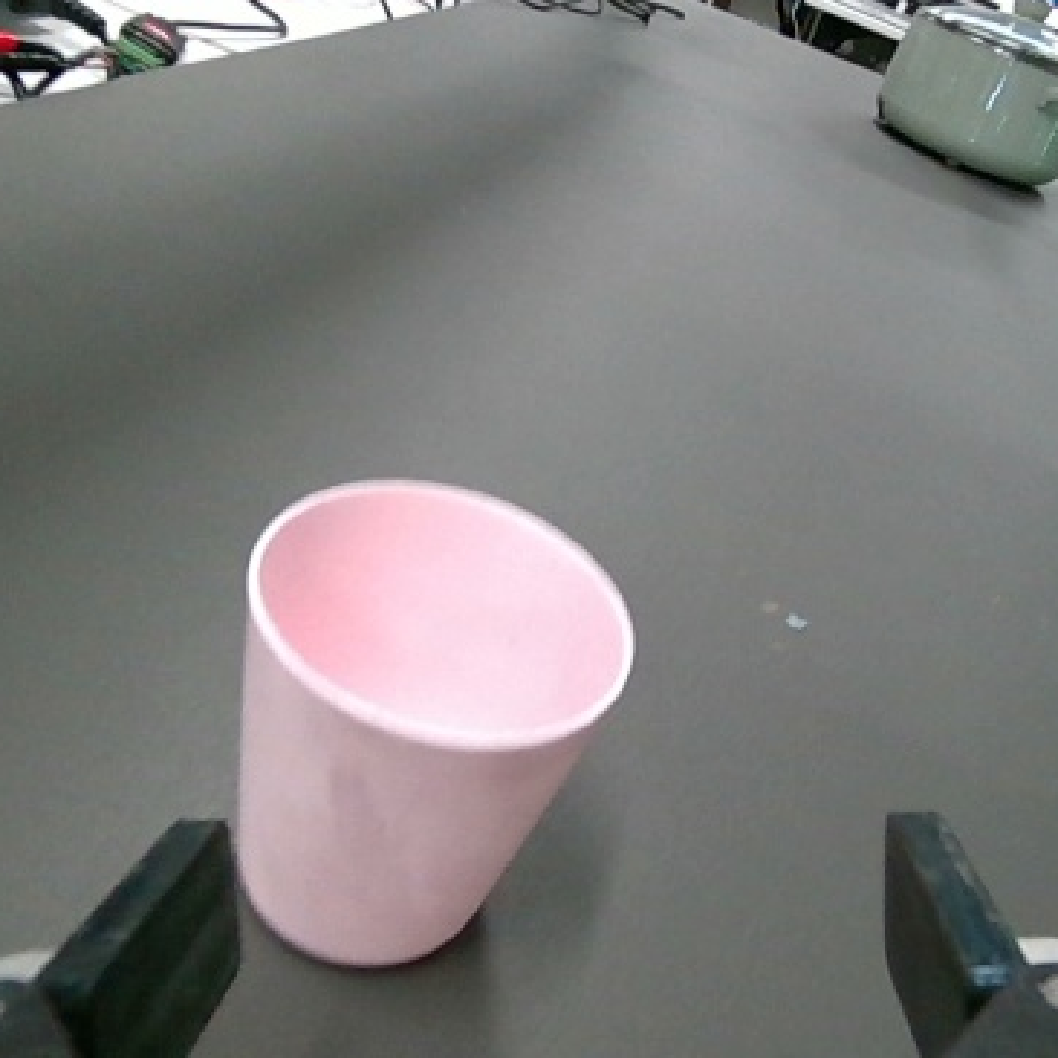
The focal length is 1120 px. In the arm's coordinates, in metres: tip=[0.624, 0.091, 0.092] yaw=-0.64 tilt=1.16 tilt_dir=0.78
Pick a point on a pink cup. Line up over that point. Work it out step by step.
Pink cup: pixel (437, 657)
Spot straight below the gripper: below the picture
Error right in the picture ≈ -0.023 m
Error up in the picture ≈ 0.093 m
Picture right, in the arm's axes = (cos(yaw), sin(yaw)) = (cos(-0.64), sin(-0.64)) = (0.802, -0.597)
Picture up, in the arm's axes = (-sin(yaw), cos(yaw)) = (0.597, 0.802)
Move = error right × picture right + error up × picture up = -0.023 × (0.802, -0.597) + 0.093 × (0.597, 0.802) = (0.037, 0.088) m
New position = tip + move = (0.624, 0.091) + (0.037, 0.088) = (0.661, 0.179) m
Distance to move = √(0.037² + 0.088²) = 0.095 m
Lined up already (within 0.02 m)? 0.095 ≥ 0.02, so no
